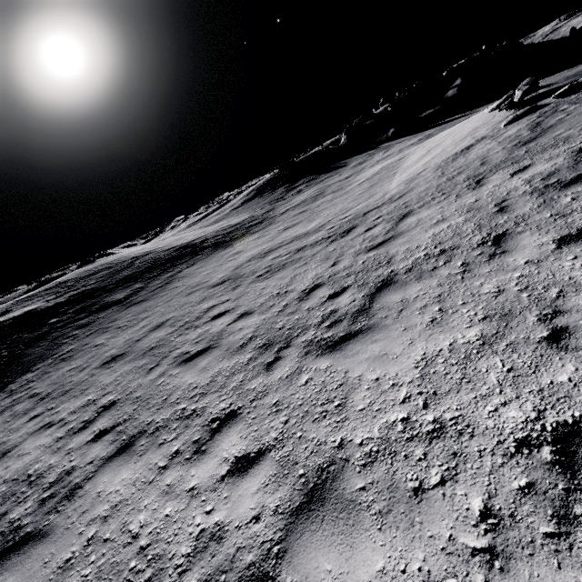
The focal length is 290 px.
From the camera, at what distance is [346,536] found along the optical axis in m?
2.51

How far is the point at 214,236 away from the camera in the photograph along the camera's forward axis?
22375 millimetres

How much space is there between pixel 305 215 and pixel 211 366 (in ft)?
40.6

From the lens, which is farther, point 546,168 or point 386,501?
point 546,168

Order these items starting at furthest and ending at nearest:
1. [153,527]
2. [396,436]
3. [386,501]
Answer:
[153,527], [396,436], [386,501]

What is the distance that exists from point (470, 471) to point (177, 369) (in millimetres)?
6336

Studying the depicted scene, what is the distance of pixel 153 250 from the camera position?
1048 inches

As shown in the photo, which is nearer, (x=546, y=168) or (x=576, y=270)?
(x=576, y=270)

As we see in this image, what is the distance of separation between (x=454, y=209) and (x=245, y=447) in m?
7.40

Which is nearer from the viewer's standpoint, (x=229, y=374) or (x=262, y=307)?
(x=229, y=374)

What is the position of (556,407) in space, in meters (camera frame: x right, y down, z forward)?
(2.38, 1.04, 2.60)

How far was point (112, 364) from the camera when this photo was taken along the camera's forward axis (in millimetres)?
9312

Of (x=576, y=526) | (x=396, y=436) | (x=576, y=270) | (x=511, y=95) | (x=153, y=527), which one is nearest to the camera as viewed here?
(x=576, y=526)

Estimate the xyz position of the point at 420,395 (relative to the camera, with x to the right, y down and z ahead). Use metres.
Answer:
(1.51, 1.21, 3.39)

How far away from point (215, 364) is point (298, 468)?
368 cm

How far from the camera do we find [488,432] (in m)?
2.69

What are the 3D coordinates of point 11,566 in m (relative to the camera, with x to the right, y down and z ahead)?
(-3.87, 3.80, 4.02)

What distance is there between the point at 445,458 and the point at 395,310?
2.78 m

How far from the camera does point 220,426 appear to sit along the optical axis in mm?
4590

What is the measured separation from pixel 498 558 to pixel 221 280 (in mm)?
11637

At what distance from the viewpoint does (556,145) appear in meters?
7.70

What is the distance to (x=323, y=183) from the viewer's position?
84.7 feet

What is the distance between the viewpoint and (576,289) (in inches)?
144
